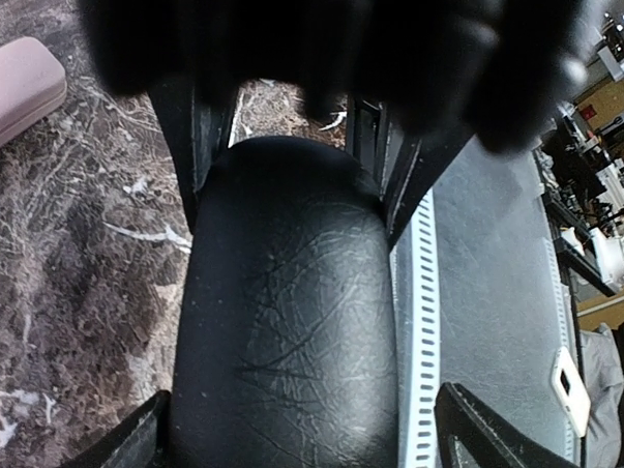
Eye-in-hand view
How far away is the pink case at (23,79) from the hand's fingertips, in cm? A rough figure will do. 27
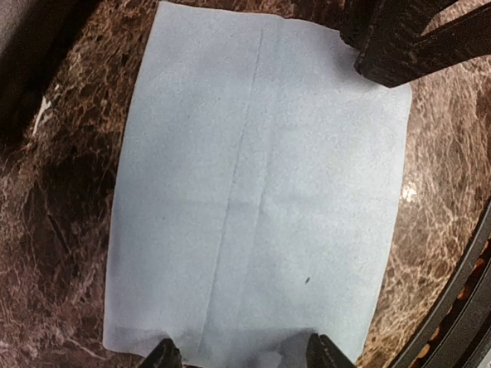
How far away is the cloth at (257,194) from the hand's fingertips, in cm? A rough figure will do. 6
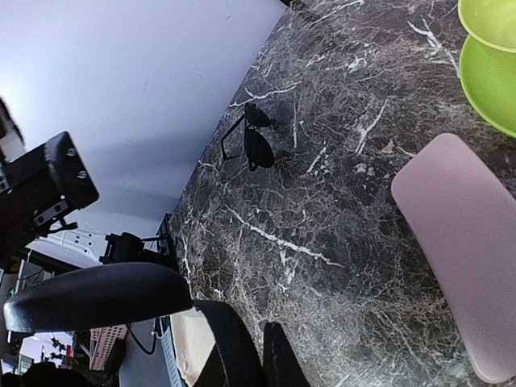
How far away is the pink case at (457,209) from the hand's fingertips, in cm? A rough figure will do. 14
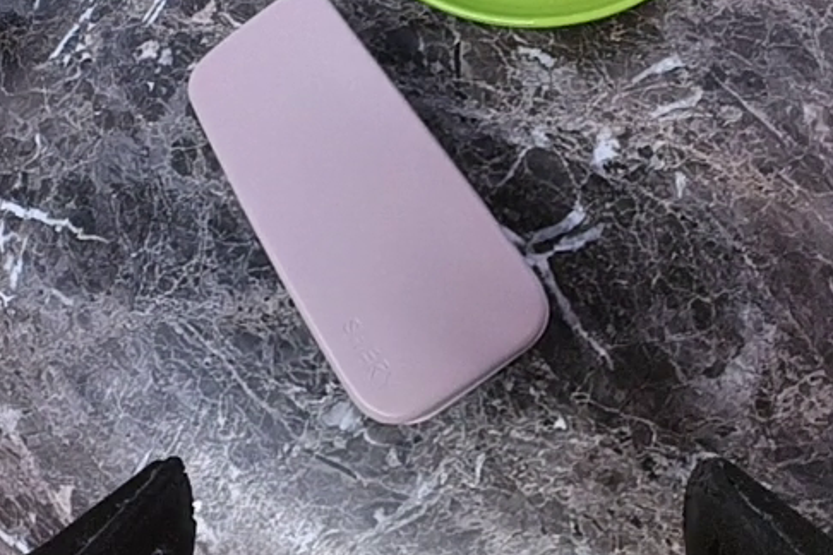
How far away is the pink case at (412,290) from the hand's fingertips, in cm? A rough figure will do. 9
